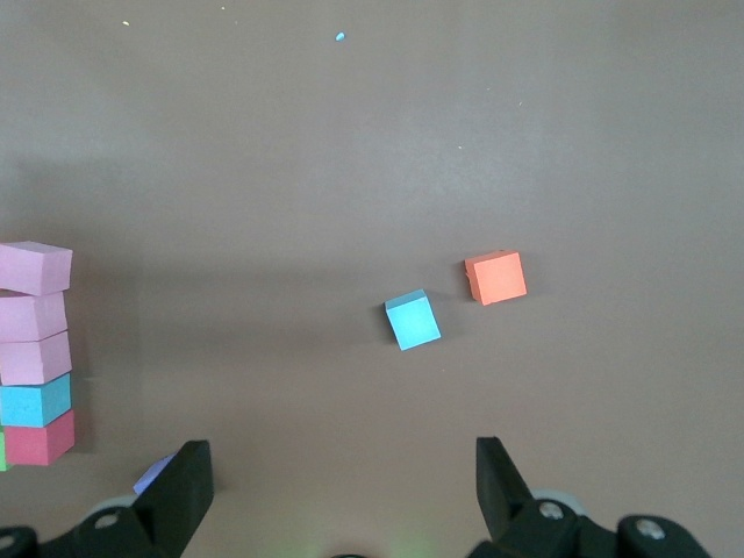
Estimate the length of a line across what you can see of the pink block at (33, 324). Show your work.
Real size: about 6.0 cm
Opposite edges: (33, 297), (33, 340)
Apparent size = 340 - 297 = 43 px
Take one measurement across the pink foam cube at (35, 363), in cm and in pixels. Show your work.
Real size: about 5.9 cm
Opposite edges: (31, 342), (39, 383)
Apparent size = sqrt((39 - 31)^2 + (383 - 342)^2) = 42 px
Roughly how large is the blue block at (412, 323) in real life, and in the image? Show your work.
Real size: about 7.1 cm
Opposite edges: (403, 295), (420, 343)
Apparent size = sqrt((420 - 403)^2 + (343 - 295)^2) = 51 px
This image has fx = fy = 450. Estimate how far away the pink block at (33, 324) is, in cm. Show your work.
Distance from the camera = focal length * real size / apparent size = 450 * 6.0 / 43 = 62.8 cm
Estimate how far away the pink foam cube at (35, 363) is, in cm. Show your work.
Distance from the camera = focal length * real size / apparent size = 450 * 5.9 / 42 = 63.2 cm
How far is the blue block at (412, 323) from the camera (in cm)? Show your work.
Distance from the camera = focal length * real size / apparent size = 450 * 7.1 / 51 = 62.6 cm
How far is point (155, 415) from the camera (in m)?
0.69
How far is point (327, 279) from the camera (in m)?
0.66
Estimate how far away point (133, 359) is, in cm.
68.0
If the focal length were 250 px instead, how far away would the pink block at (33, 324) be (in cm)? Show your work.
Distance from the camera = focal length * real size / apparent size = 250 * 6.0 / 43 = 34.9 cm
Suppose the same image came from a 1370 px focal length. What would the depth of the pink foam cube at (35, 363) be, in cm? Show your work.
Distance from the camera = focal length * real size / apparent size = 1370 * 5.9 / 42 = 192.5 cm
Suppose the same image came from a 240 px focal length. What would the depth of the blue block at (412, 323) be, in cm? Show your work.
Distance from the camera = focal length * real size / apparent size = 240 * 7.1 / 51 = 33.4 cm
